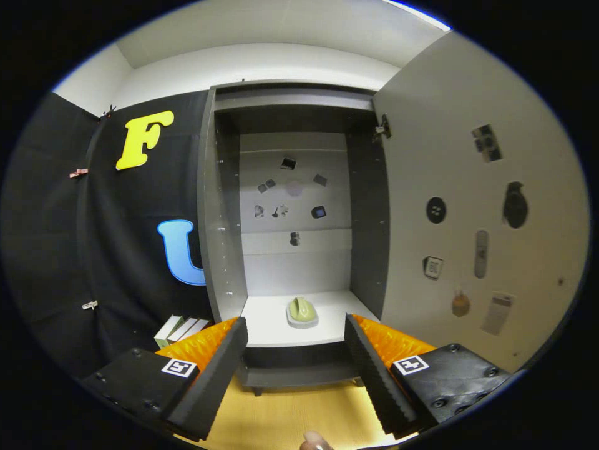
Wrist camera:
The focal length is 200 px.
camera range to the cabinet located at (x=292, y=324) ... 16.5 inches
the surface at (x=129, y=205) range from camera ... 25.9 inches
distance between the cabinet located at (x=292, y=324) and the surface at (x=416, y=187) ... 16.7 inches
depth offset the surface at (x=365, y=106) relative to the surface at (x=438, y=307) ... 6.2 inches
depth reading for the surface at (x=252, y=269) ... 24.4 inches
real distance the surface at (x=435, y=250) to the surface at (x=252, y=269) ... 20.4 inches
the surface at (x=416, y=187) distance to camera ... 12.7 inches
